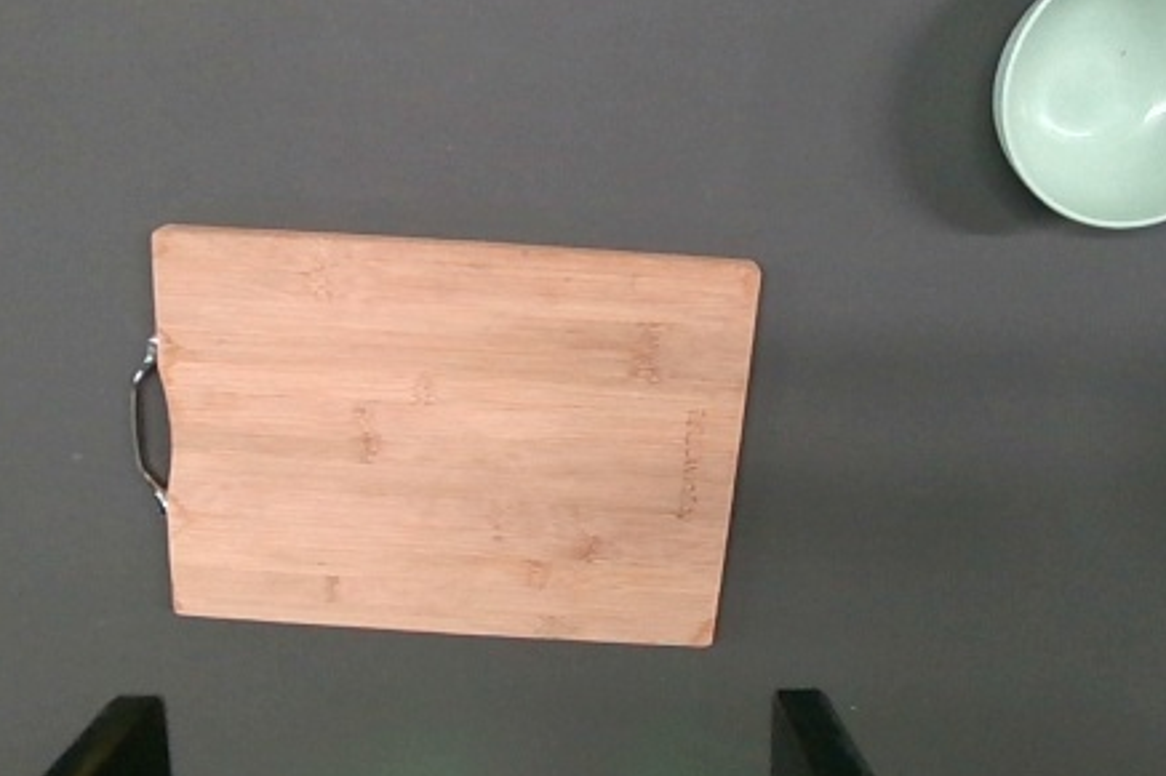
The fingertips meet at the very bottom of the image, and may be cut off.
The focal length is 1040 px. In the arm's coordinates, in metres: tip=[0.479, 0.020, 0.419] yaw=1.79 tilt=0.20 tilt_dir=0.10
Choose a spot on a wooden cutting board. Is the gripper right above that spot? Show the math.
Wooden cutting board: pixel (433, 436)
Going straight down, the gripper lands at: (537, 268)
Gap right in the picture ≈ -0.061 m
Gap up in the picture ≈ -0.096 m
Picture right, in the arm's axes = (cos(yaw), sin(yaw)) = (cos(1.79), sin(1.79)) = (-0.217, 0.976)
Picture up, in the arm's axes = (-sin(yaw), cos(yaw)) = (-0.976, -0.217)
Move = gap right * picture right + gap up * picture up = -0.061 * (-0.217, 0.976) + (-0.096) * (-0.976, -0.217) = (0.107, -0.039) m
New position = tip + move = (0.479, 0.020) + (0.107, -0.039) = (0.586, -0.019) m
Length of the move = sqrt(0.107^2 + (-0.039)^2) = 0.114 m
Lined up (within 0.02 m)? 0.114 >= 0.02, so no
